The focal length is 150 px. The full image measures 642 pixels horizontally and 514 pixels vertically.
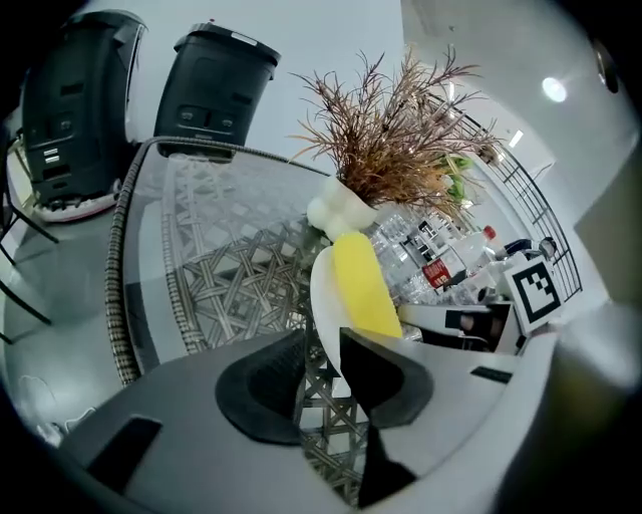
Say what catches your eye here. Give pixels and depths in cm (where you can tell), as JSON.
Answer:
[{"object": "plate", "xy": [323, 290]}, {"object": "white vase", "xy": [340, 209], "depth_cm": 19.6}]

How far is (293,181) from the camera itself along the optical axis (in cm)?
31.5

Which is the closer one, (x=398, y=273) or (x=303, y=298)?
(x=303, y=298)

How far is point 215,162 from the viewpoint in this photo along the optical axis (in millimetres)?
201

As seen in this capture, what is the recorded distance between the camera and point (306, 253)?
0.205 meters

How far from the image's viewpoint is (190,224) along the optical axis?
127mm

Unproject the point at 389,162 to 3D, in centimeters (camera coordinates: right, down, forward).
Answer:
(7.0, -9.8, 13.6)

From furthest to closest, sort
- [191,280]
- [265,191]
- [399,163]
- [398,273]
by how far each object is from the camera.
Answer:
[398,273] → [265,191] → [399,163] → [191,280]

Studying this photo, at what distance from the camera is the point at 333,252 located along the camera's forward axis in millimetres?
164

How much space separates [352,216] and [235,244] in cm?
14.8

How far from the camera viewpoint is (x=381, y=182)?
0.160 m

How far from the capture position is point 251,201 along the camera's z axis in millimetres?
201

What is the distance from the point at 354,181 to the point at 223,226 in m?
0.164

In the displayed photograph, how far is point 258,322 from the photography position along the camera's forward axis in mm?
118

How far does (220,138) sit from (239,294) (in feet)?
3.358

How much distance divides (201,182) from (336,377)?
288 millimetres

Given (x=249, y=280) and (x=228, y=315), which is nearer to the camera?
(x=228, y=315)

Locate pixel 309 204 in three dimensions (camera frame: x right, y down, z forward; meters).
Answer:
(-0.020, -0.076, 0.216)
